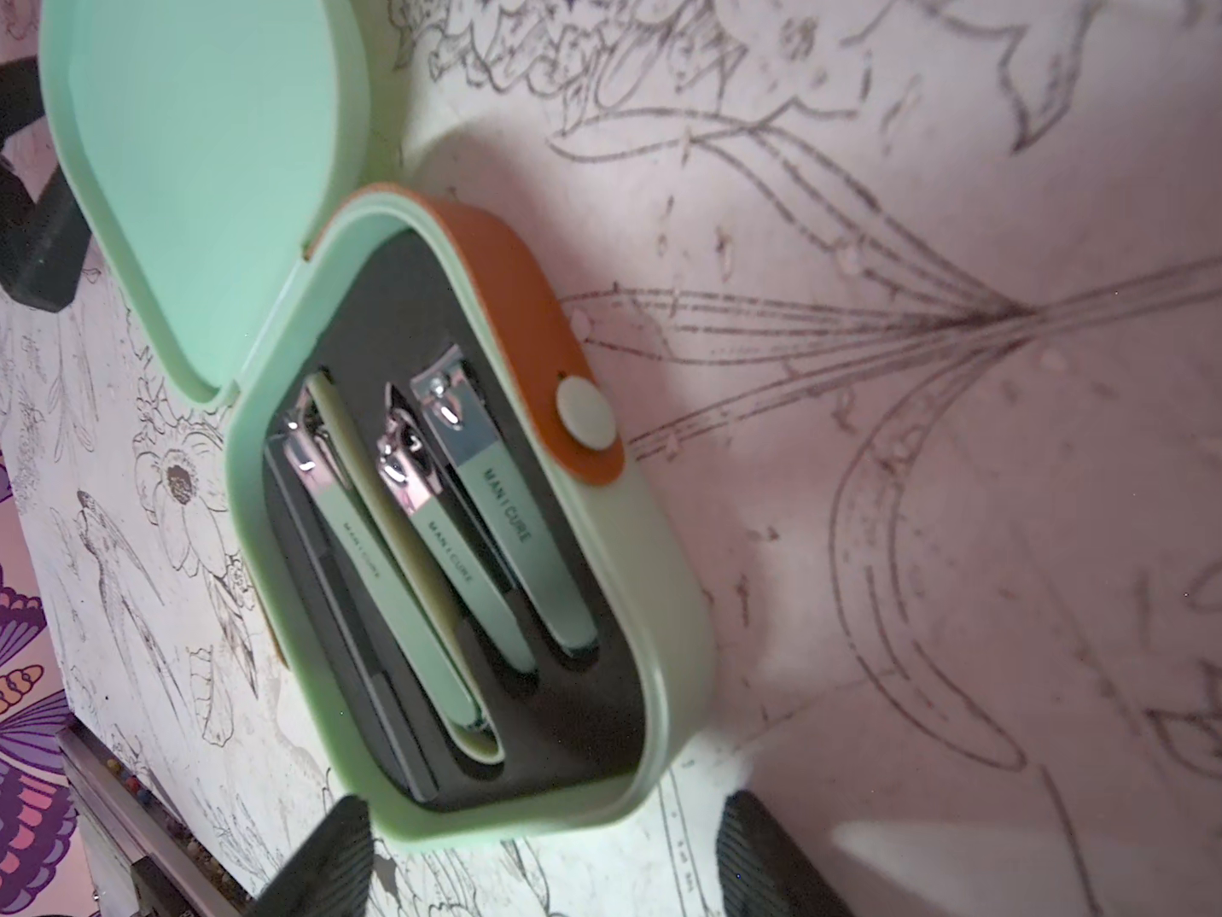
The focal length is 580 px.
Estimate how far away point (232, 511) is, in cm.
15.2
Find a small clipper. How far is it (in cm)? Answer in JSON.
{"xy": [452, 407], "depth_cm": 10.2}
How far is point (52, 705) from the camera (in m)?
0.51
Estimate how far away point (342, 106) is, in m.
0.11
